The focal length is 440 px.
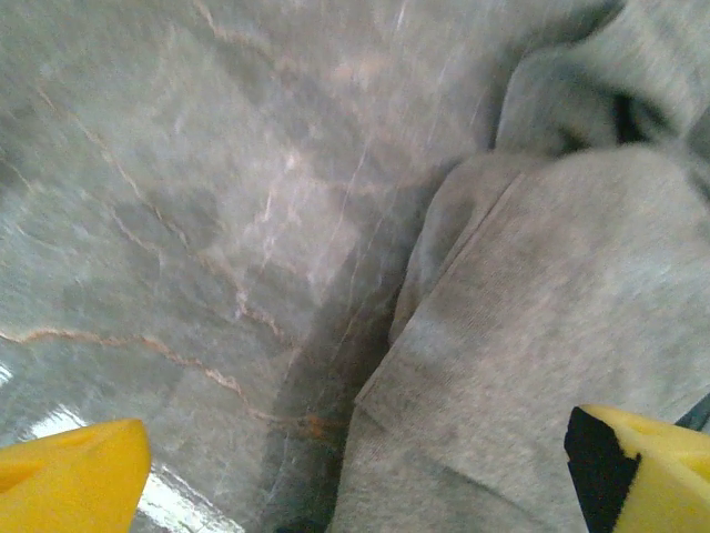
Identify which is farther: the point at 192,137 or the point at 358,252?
the point at 358,252

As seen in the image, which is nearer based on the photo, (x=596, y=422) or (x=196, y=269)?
(x=596, y=422)

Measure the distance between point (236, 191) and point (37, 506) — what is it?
0.370 feet

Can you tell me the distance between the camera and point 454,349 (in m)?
0.144

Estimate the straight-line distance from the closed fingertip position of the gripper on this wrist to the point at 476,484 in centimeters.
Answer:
7.9

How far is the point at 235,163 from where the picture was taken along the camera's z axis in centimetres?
15.6

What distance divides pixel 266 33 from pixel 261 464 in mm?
162

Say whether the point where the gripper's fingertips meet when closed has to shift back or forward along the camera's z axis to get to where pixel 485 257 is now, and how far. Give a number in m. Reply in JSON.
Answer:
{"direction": "forward", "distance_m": 0.054}

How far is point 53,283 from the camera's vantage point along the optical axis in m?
0.139

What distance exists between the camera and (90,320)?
14.3 centimetres

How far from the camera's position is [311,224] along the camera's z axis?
16.9cm

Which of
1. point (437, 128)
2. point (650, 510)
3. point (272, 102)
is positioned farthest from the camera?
point (437, 128)

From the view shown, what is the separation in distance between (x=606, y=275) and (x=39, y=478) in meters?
0.164

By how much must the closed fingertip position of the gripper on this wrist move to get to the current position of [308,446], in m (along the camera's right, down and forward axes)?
(-0.018, 0.038, 0.084)

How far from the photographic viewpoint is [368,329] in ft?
0.600

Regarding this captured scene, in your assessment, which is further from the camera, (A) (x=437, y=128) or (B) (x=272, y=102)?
(A) (x=437, y=128)

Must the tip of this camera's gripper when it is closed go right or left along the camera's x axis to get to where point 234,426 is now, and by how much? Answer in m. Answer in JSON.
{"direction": "left", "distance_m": 0.045}

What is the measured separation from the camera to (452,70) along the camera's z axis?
0.186 metres

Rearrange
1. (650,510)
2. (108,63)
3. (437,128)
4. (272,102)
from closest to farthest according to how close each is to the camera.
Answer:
(650,510) < (108,63) < (272,102) < (437,128)

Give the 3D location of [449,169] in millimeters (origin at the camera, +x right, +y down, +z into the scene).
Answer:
(44, -43, 190)

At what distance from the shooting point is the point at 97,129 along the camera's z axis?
13.9 centimetres

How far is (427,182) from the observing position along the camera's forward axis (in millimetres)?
187

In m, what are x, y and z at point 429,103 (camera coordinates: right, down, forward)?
(0.034, -0.069, 0.184)

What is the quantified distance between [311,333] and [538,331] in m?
0.084

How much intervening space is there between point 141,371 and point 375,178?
11.3 cm

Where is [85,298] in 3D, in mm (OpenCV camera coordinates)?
(-87, 10, 142)

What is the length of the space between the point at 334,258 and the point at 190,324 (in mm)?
59
